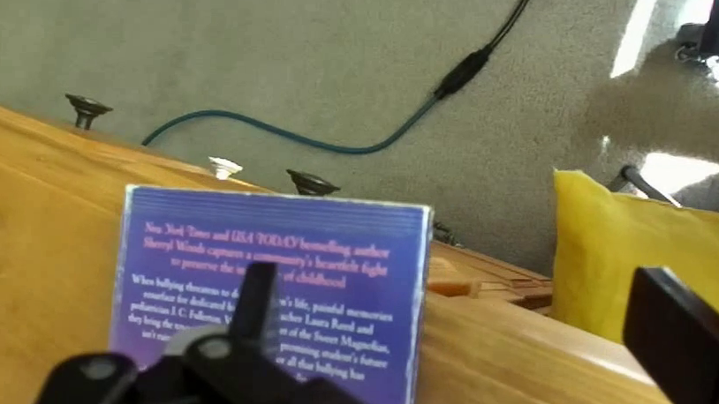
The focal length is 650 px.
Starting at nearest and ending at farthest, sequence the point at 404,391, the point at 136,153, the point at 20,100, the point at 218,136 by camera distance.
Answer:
the point at 404,391 → the point at 136,153 → the point at 218,136 → the point at 20,100

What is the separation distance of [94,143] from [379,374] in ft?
0.835

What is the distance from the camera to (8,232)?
28.6cm

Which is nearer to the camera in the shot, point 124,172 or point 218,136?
point 124,172

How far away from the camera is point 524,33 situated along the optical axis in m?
0.966

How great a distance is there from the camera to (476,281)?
37.0cm

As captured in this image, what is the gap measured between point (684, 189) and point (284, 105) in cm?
63.0

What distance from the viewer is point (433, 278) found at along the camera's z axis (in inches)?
12.24

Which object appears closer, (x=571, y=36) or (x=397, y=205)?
(x=397, y=205)

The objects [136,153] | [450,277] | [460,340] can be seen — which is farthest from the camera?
[136,153]

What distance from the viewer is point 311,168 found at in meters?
1.090

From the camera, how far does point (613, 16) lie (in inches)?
36.24

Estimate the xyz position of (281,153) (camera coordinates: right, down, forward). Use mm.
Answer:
(-136, -83, 1120)

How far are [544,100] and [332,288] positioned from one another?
82.6cm

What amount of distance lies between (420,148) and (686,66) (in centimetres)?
37.2

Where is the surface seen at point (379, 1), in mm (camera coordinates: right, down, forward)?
(31, -329, 1071)

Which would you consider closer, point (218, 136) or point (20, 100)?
point (218, 136)

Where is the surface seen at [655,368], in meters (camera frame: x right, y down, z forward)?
(0.066, 0.037, 0.147)

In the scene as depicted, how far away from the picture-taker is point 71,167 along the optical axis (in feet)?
0.927

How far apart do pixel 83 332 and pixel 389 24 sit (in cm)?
88.4

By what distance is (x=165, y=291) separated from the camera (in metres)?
0.203

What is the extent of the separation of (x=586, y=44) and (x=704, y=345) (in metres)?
0.873

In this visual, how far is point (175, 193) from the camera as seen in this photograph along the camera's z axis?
206 mm
